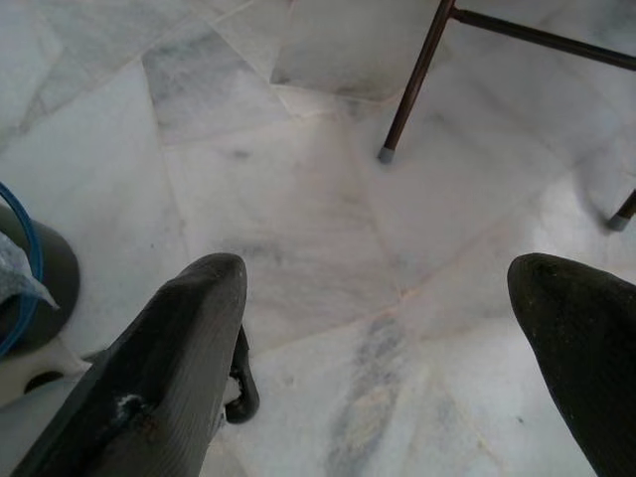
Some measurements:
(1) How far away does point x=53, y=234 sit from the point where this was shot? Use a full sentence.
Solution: From where the picture was taken, point x=53, y=234 is about 64.7 centimeters away.
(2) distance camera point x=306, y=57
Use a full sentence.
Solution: The camera sees point x=306, y=57 at a depth of 70.0 centimeters.
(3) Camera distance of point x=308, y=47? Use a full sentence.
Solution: The scene depth at point x=308, y=47 is 70.3 centimeters.
